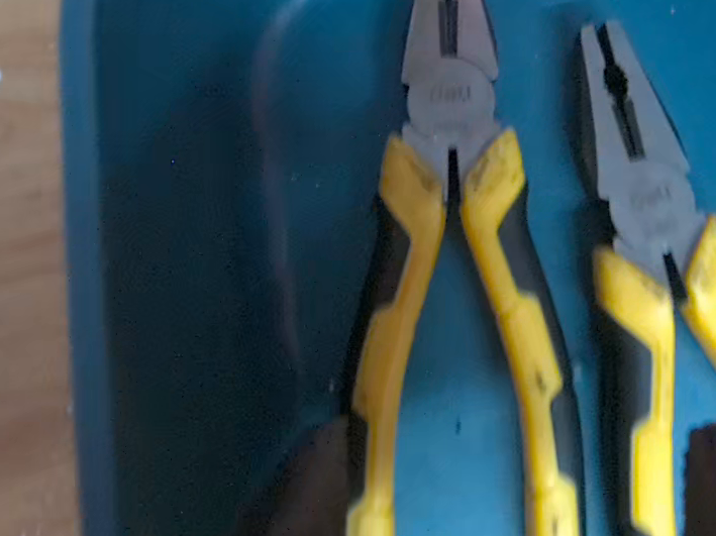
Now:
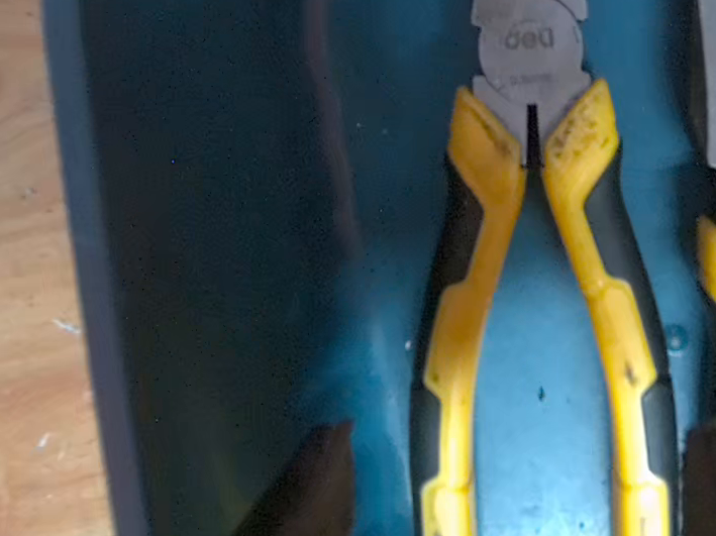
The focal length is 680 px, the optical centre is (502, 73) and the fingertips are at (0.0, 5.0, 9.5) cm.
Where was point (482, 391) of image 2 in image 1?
[405, 419]
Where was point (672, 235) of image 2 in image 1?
[570, 267]
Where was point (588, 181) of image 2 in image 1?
[500, 210]
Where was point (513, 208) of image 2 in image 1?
[436, 237]
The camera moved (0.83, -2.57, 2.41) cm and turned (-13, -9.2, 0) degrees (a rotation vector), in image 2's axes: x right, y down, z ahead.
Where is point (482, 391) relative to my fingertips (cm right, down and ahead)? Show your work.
Match in image 1: (405, 419)
Lens distortion: small
With the camera's turn undone = (405, 419) rotated by (13, 9.2, 0) degrees = (519, 240)
Shift in y = 240 - 391 = -151 px
Pixels from centre = 240 - 73 = 167 px
Depth = (focal length · move down - pixels from centre · move ahead) / shift = (680 · (-2.57) - 167 · 2.41) / (-151) = (-1747.6 - 402.47) / (-151) = -2150.07 / (-151) = 14.2 cm
Right of the camera ≈ -0.4 cm
Down from the camera ≈ 6.2 cm
Offset = (right, down, depth) - fingertips = (-0.4, 6.2, 14.2) - (0.0, 5.0, 9.5) = (-0.4, 1.2, 4.7) cm
Would the fingertips close on that exact spot? no
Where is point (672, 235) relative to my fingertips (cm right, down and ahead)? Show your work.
Match in image 1: (570, 267)
Lens distortion: small
With the camera's turn undone = (570, 267) rotated by (13, 9.2, 0) degrees = (679, 111)
Shift in y = 111 - 235 = -124 px
Pixels from centre = 111 - 73 = 38 px
Depth = (focal length · move down - pixels from centre · move ahead) / shift = (680 · (-2.57) - 38 · 2.41) / (-124) = (-1747.6 - 91.58) / (-124) = -1839.18 / (-124) = 14.8 cm
Right of the camera ≈ 3.7 cm
Down from the camera ≈ 3.3 cm
Offset = (right, down, depth) - fingertips = (3.7, 3.3, 14.8) - (0.0, 5.0, 9.5) = (3.7, -1.7, 5.3) cm
Would the fingertips close on that exact spot? no
